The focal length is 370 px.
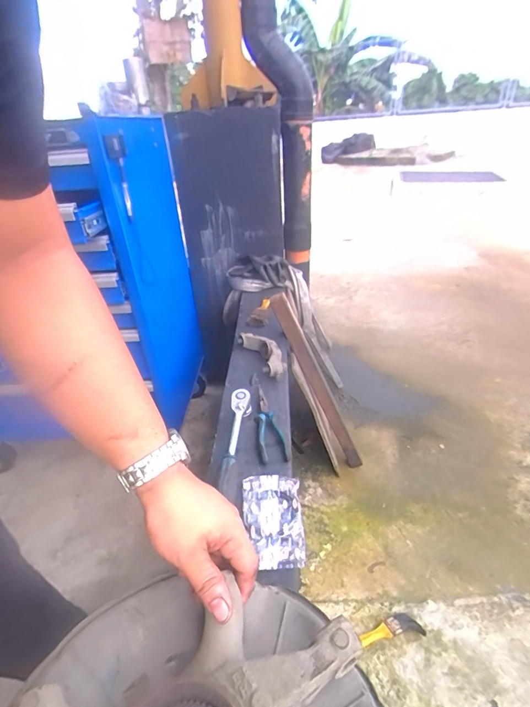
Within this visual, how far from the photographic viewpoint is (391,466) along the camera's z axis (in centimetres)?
120.2

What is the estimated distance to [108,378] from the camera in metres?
0.32

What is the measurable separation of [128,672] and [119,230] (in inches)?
28.29

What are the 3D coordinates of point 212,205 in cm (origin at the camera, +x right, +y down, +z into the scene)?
(-17.3, -48.3, 120.7)

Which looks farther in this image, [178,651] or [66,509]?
[66,509]

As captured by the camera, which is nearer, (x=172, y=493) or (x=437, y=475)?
(x=172, y=493)

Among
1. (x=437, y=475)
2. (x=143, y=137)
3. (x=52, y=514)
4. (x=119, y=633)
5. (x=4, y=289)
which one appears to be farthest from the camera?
(x=437, y=475)

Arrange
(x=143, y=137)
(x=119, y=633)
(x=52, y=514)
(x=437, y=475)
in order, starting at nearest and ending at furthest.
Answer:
(x=119, y=633) < (x=143, y=137) < (x=52, y=514) < (x=437, y=475)

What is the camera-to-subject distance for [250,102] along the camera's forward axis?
1138 millimetres

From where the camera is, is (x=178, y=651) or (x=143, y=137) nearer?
(x=178, y=651)

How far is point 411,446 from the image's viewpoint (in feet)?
4.17

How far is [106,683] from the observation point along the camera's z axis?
0.992 ft

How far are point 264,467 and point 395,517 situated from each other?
66.5cm

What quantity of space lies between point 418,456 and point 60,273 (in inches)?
46.68

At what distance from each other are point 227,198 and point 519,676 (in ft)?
4.63

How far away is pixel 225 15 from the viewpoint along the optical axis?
113.2 centimetres

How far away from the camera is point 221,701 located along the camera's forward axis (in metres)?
0.27

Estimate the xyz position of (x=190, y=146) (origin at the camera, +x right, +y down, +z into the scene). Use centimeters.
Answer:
(-23.3, -65.1, 115.9)

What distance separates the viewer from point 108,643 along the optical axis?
324 mm

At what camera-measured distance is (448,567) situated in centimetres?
92.3

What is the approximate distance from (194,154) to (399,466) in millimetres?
1205

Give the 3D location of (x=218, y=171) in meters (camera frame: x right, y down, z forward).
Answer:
(-0.148, -0.585, 1.186)

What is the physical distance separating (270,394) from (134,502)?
2.063 feet
